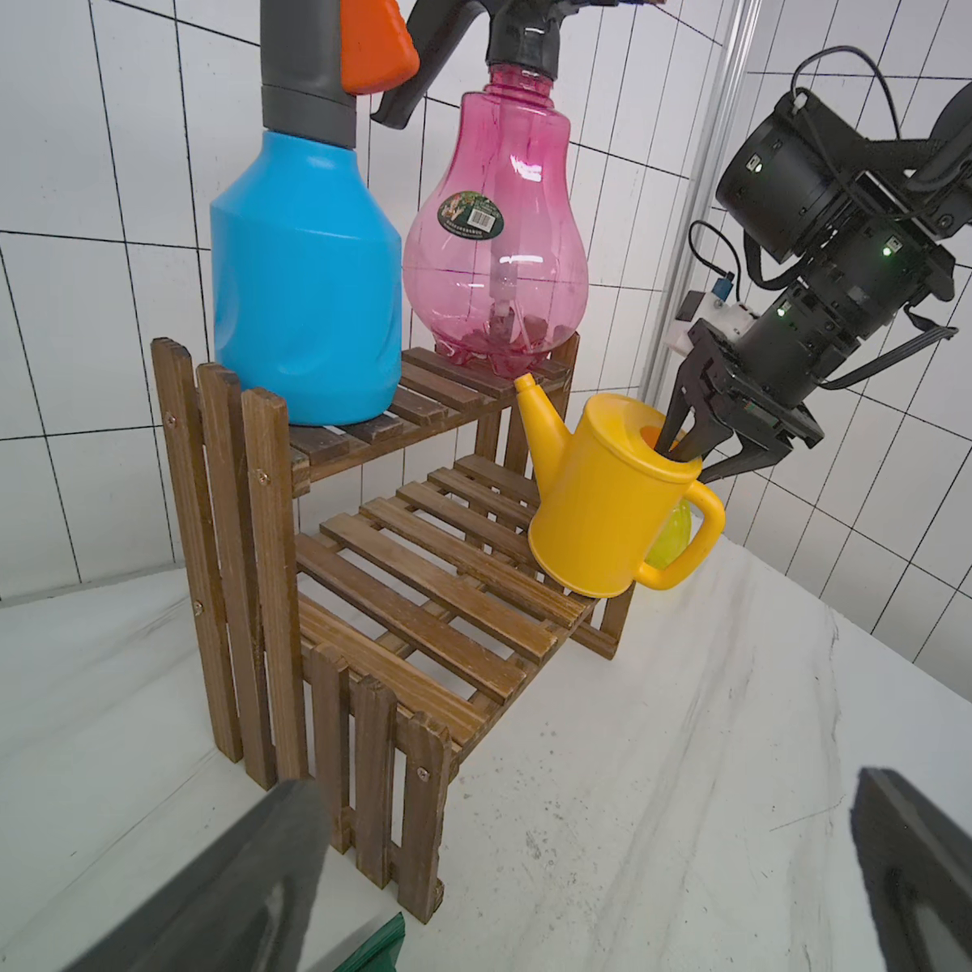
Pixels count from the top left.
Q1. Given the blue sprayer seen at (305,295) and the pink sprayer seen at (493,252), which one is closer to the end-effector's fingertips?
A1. blue sprayer

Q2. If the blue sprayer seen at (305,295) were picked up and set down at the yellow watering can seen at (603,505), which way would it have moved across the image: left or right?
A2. right

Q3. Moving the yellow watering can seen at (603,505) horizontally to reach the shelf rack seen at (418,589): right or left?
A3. left

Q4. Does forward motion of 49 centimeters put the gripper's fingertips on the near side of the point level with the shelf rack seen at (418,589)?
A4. no

